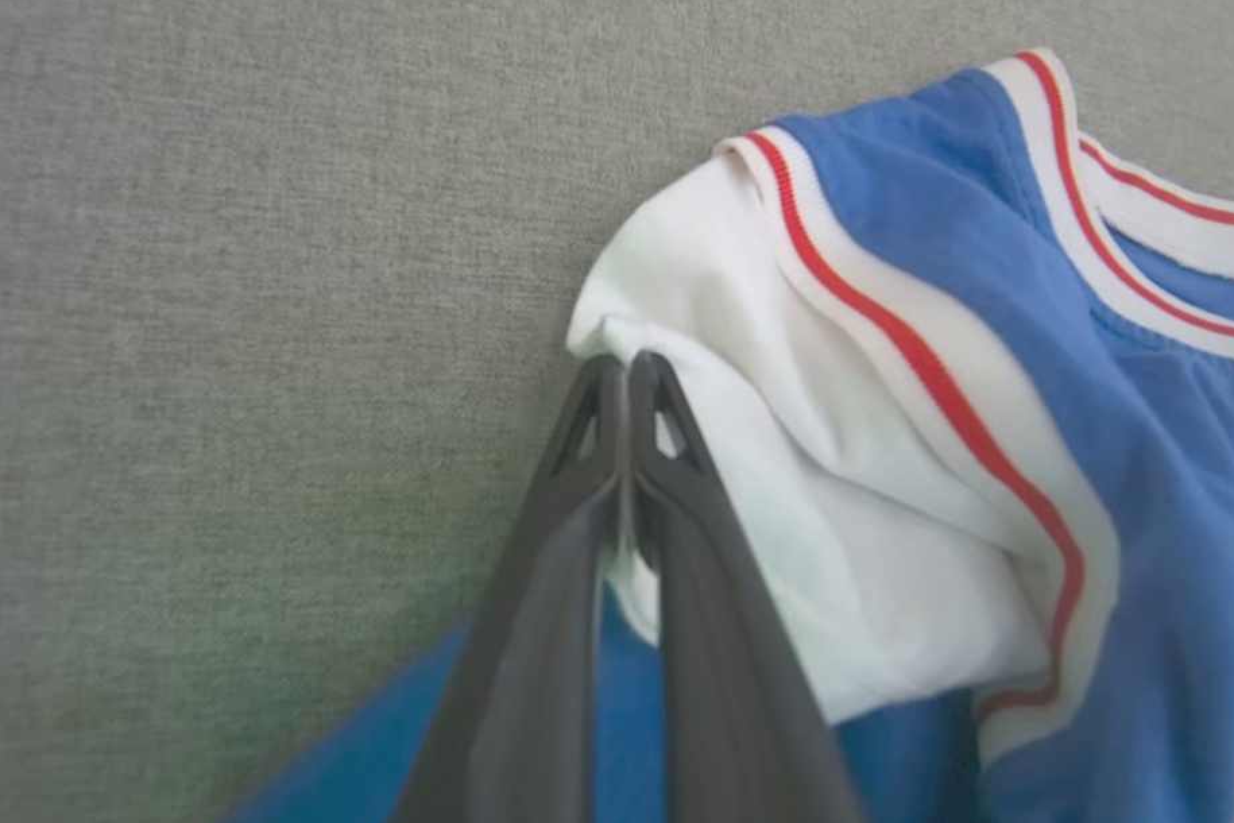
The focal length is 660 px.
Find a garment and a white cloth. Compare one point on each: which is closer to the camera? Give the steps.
Garment: pixel (1223, 350), depth ≈ 17.0 cm
White cloth: pixel (881, 543), depth ≈ 11.8 cm
Depths: 11.8 < 17.0
Closer: white cloth
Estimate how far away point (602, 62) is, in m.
0.15
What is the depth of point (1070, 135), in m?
0.17
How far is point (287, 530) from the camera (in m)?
0.11
